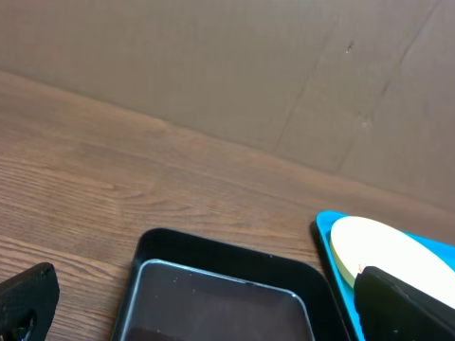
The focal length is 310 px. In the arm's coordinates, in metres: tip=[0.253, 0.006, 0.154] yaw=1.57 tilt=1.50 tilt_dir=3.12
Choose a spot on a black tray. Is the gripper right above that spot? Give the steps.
Black tray: at (264, 271)
Where the gripper would land: below the picture
Gap right in the picture ≈ 0.108 m
Gap up in the picture ≈ 0.152 m
Picture right, in the arm's axes = (cos(yaw), sin(yaw)) = (cos(1.57), sin(1.57)) = (0.001, 1.000)
Picture up, in the arm's axes = (-sin(yaw), cos(yaw)) = (-1.000, 0.001)
Move = gap right * picture right + gap up * picture up = 0.108 * (0.001, 1.000) + 0.152 * (-1.000, 0.001) = (-0.152, 0.108) m
Goal = tip + move = (0.253, 0.006) + (-0.152, 0.108) = (0.101, 0.114) m
Length of the move = sqrt((-0.152)^2 + 0.108^2) = 0.186 m
Lined up (within 0.02 m)? 0.186 >= 0.02, so no
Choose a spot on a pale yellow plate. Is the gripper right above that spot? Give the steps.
Pale yellow plate: at (370, 242)
Where the gripper would land: below the picture
Gap right in the picture ≈ 0.299 m
Gap up in the picture ≈ 0.267 m
Picture right, in the arm's axes = (cos(yaw), sin(yaw)) = (cos(1.57), sin(1.57)) = (0.001, 1.000)
Picture up, in the arm's axes = (-sin(yaw), cos(yaw)) = (-1.000, 0.001)
Move = gap right * picture right + gap up * picture up = 0.299 * (0.001, 1.000) + 0.267 * (-1.000, 0.001) = (-0.267, 0.299) m
Goal = tip + move = (0.253, 0.006) + (-0.267, 0.299) = (-0.014, 0.305) m
Length of the move = sqrt((-0.267)^2 + 0.299^2) = 0.401 m
Lined up (within 0.02 m)? 0.401 >= 0.02, so no
